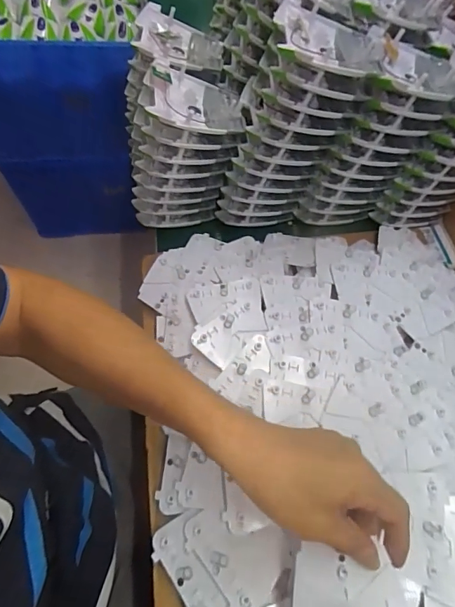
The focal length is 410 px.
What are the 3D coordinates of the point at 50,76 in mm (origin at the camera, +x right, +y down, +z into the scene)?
(-374, -485, 848)

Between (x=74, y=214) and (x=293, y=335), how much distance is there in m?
1.017

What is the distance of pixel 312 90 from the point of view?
1.223ft

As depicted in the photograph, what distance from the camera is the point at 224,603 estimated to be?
353mm

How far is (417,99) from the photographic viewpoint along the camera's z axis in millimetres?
388

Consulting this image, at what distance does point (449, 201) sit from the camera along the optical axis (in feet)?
1.762

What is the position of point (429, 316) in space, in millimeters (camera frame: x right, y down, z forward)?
(232, 13, 466)

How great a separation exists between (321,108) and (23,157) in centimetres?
92.5

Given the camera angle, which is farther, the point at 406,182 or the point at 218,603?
the point at 406,182

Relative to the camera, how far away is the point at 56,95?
2.876ft

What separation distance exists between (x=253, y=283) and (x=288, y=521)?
0.251 m

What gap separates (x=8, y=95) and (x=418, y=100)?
2.863ft

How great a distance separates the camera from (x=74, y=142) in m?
0.989

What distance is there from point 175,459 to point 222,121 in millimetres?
350

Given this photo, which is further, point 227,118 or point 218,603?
point 227,118

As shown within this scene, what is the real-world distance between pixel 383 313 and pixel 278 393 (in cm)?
15.4

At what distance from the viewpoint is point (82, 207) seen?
1.226 meters

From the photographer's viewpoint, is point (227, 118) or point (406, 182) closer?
point (227, 118)

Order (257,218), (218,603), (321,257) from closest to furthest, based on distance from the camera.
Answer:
1. (218,603)
2. (321,257)
3. (257,218)

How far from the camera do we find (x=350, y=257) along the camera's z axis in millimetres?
496

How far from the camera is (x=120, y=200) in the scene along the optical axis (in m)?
1.189

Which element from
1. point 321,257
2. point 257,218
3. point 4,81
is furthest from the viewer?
point 4,81

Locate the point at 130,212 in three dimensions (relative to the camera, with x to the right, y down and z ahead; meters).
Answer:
(-0.289, -0.279, 1.235)
